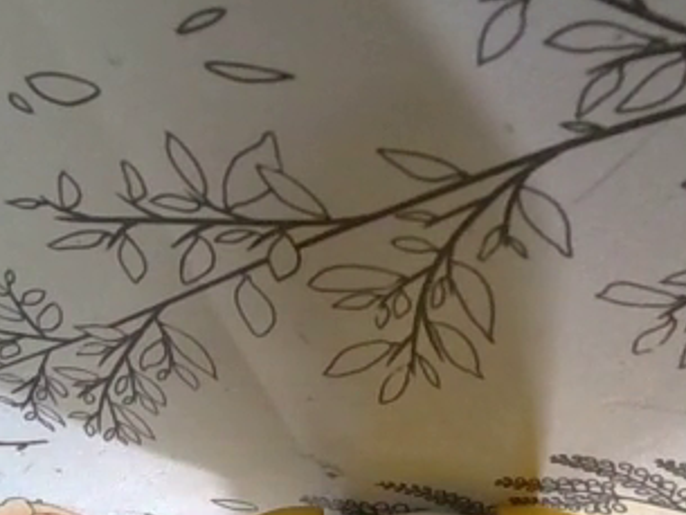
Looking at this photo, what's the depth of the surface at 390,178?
approx. 6.2 cm

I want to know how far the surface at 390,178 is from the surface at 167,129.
approx. 1.6 cm

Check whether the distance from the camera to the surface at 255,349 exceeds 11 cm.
no

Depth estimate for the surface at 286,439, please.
approx. 8.9 cm

